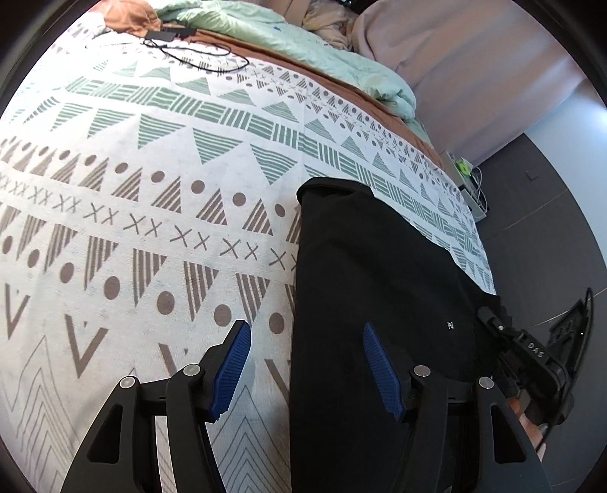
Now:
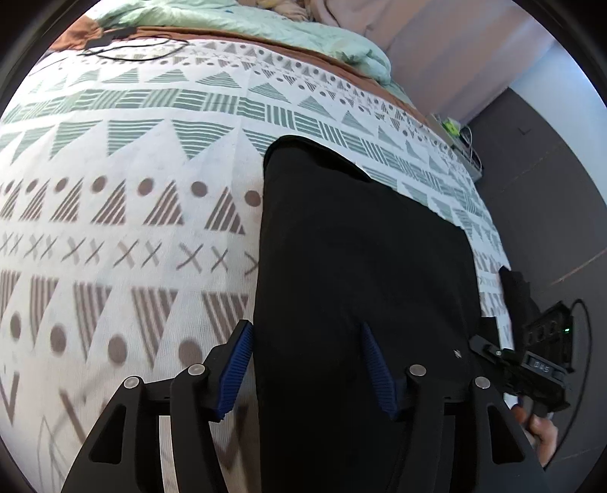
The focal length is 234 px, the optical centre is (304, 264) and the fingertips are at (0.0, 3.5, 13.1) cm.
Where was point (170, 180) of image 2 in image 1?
[258, 198]
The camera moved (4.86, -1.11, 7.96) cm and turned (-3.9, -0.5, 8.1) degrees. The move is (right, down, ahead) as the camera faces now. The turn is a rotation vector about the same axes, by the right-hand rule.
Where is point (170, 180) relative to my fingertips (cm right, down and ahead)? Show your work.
Match in image 1: (258, 198)
Lens distortion: too large to triangulate
Estimated depth ~ 15.4 cm
Right of the camera ~ -10.6 cm
Down from the camera ~ -6.6 cm
Offset = (right, down, depth) - fingertips = (-10.6, -6.6, 15.4) - (0.0, 3.5, 13.1) = (-10.6, -10.1, 2.3) cm
Is that point where the fingertips would close? no
